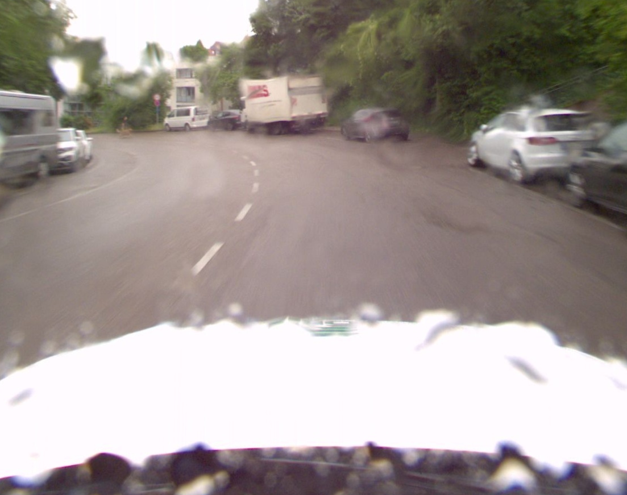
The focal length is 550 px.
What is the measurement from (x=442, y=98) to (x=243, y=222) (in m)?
18.7

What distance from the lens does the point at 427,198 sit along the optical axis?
910 cm

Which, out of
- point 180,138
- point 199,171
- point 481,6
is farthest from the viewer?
point 180,138

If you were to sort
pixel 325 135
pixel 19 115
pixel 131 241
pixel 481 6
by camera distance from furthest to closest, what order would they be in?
pixel 325 135, pixel 481 6, pixel 19 115, pixel 131 241

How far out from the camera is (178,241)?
674 centimetres

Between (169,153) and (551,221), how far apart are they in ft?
66.1

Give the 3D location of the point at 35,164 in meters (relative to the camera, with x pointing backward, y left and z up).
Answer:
(-14.55, 7.43, 2.16)

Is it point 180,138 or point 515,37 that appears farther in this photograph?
point 180,138

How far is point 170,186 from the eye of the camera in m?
12.3

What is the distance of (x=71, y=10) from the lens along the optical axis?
2313 centimetres

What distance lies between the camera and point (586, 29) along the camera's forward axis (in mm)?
19270

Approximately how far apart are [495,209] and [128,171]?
12.4 metres

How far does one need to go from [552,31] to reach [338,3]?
20.2m

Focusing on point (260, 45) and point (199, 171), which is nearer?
point (199, 171)

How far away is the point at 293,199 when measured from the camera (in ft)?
32.0

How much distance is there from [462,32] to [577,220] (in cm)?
1531

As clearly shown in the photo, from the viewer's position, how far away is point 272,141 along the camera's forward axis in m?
26.8

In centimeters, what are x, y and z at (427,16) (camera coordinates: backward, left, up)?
(-2150, -478, 933)

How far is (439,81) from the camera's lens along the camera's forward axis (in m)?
24.3

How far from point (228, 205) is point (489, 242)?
453cm

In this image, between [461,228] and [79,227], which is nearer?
[461,228]

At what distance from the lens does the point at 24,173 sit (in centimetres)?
1398

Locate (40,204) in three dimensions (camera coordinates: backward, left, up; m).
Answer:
(-10.18, 5.02, 0.78)
